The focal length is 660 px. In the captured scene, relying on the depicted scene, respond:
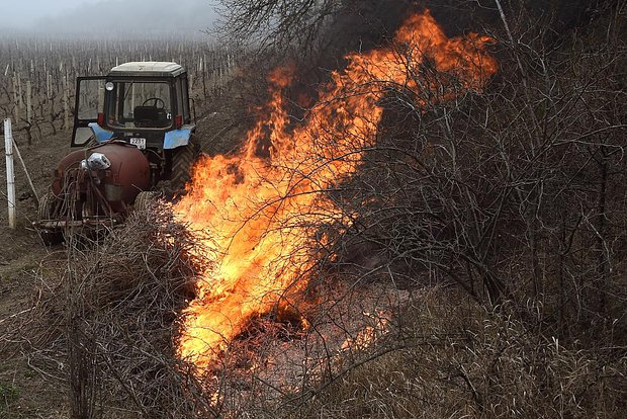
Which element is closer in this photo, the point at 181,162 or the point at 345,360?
the point at 345,360

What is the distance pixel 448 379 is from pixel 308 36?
31.9ft

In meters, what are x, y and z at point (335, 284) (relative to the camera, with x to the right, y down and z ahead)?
(0.23, 0.78, 6.83)

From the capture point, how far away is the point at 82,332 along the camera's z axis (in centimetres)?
445

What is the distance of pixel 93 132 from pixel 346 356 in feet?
21.7

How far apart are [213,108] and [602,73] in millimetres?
15339

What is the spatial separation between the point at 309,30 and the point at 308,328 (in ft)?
27.1

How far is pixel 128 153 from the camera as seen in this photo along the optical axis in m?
9.03

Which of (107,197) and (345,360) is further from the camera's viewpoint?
(107,197)

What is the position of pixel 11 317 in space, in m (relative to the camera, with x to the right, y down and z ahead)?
(-2.84, 1.01, 6.20)

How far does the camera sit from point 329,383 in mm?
4398

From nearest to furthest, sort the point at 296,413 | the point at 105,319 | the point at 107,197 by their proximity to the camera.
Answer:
the point at 296,413, the point at 105,319, the point at 107,197

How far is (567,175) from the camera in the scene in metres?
5.40

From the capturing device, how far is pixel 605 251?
16.0 feet

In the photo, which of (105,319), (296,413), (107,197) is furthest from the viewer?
(107,197)

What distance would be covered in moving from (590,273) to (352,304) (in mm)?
2232

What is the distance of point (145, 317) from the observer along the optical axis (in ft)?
19.1

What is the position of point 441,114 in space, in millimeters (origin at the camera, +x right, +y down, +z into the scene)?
(1171, -866, 6027)

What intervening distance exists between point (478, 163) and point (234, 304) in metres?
2.76

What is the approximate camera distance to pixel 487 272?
16.4ft

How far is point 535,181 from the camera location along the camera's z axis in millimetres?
4531

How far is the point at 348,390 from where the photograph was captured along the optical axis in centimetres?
480

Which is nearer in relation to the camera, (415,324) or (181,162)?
(415,324)
